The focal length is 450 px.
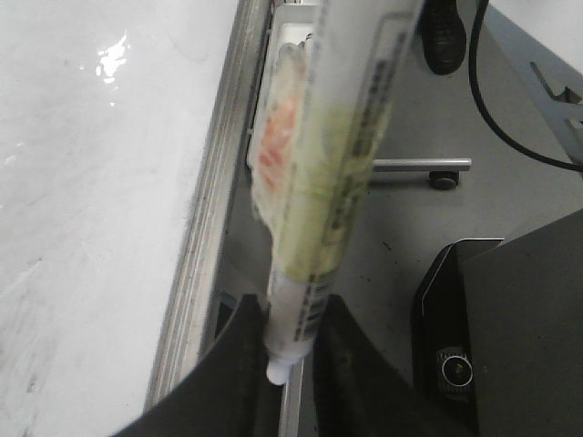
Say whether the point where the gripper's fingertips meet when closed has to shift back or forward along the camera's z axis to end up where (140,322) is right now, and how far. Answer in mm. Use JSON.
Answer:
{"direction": "forward", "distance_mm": 71}

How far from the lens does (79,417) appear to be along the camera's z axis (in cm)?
16.6

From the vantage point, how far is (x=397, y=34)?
0.209 ft

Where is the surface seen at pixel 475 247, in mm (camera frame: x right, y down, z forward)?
(350, 89, 858)

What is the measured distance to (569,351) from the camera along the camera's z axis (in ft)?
1.63

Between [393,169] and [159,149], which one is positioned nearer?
[159,149]

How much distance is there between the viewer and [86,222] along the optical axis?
0.18m

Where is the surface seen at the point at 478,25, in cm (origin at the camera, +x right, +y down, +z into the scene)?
(15.3, -14.4, 37.2)

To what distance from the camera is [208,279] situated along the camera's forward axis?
20.5cm

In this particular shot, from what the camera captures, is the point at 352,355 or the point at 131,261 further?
the point at 131,261

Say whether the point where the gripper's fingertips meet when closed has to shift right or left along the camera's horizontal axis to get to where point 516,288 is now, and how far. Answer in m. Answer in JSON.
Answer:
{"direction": "right", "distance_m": 0.298}

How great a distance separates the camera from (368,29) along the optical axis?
6.3cm

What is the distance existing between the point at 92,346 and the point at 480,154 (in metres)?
1.12

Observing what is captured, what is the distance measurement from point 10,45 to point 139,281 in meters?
0.11

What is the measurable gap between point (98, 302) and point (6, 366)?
0.118ft

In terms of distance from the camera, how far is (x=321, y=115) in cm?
7.3

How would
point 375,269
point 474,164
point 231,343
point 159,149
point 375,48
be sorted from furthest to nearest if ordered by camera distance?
1. point 474,164
2. point 375,269
3. point 159,149
4. point 231,343
5. point 375,48

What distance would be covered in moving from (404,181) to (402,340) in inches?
15.30

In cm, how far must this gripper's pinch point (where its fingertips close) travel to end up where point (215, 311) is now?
9.8

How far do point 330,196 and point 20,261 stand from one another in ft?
0.46

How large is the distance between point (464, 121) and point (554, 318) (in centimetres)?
75.9

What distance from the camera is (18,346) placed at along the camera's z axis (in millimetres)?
160

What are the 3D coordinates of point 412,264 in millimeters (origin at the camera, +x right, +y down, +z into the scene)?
(277, 148, 1038)

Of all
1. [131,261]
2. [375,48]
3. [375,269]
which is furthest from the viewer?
[375,269]

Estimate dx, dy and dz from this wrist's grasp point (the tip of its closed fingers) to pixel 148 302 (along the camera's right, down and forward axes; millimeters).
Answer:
(-60, 10, 75)

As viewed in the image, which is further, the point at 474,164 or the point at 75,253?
the point at 474,164

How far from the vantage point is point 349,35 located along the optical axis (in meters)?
0.06
